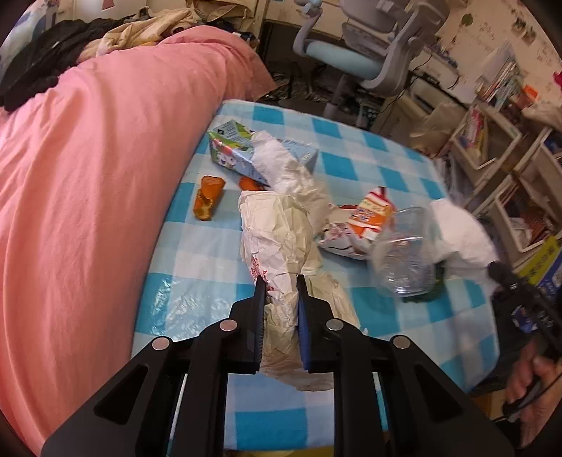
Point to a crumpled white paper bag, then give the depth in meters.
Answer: (279, 237), 0.107 m
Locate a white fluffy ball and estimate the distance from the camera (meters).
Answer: No white fluffy ball in this image.
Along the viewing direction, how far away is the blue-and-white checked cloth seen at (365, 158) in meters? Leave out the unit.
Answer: 0.358
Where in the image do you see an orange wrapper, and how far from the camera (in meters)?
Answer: (207, 201), 0.208 m
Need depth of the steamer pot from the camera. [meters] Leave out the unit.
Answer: Not in frame.
